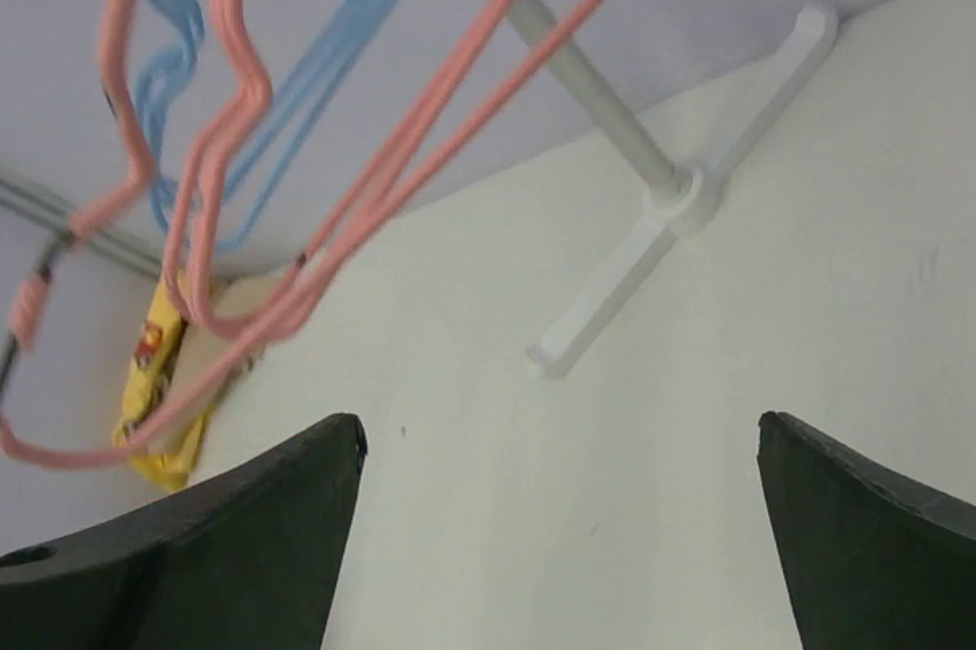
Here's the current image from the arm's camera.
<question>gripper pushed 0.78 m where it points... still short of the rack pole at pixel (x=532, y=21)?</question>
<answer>no</answer>
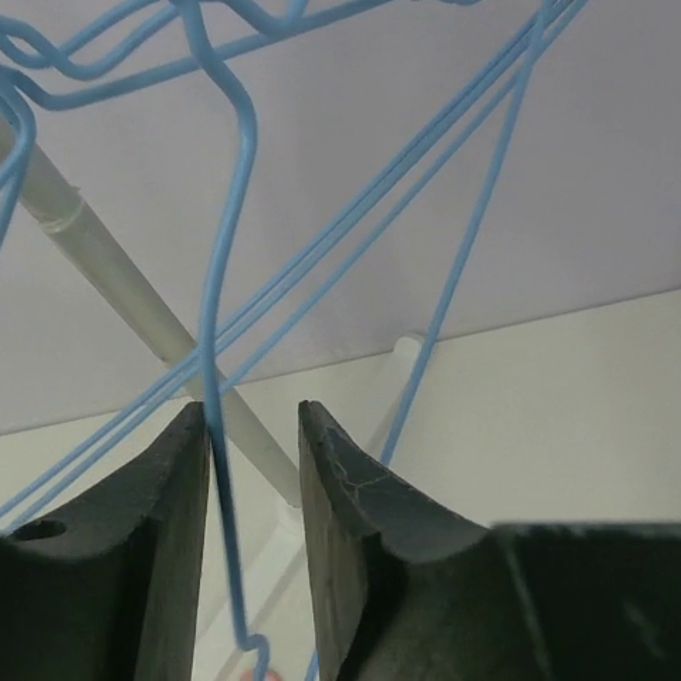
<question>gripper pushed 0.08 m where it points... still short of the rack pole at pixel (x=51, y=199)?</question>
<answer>yes</answer>
